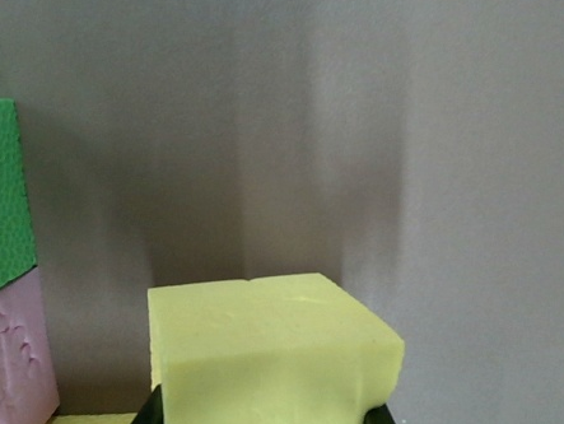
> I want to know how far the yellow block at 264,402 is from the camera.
Roughly 4.7 inches.
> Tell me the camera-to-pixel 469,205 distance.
Roughly 7.2 inches.
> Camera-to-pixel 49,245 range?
Roughly 7.2 inches.
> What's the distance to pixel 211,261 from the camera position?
Roughly 7.3 inches.
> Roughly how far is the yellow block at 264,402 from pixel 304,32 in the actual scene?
Roughly 4.7 inches.
